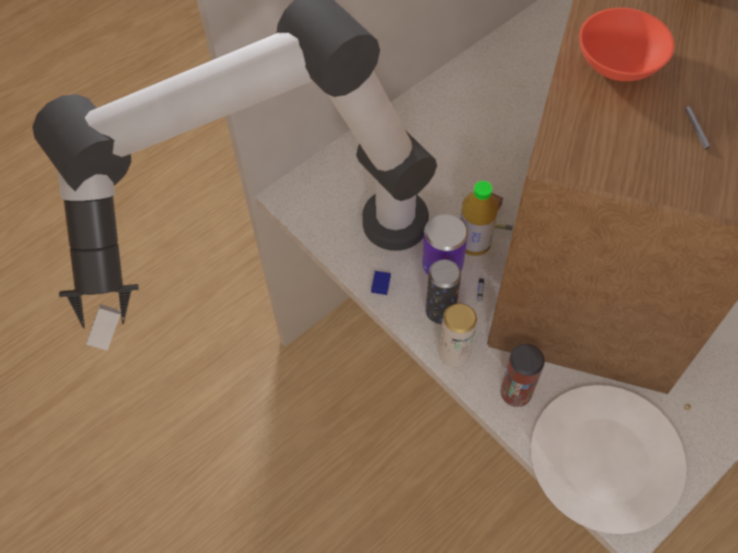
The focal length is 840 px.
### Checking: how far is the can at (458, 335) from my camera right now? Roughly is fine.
1.3 m

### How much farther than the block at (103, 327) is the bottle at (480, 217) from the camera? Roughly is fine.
0.2 m

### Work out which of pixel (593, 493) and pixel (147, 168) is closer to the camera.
Pixel (593, 493)

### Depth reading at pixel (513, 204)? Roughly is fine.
1.6 m

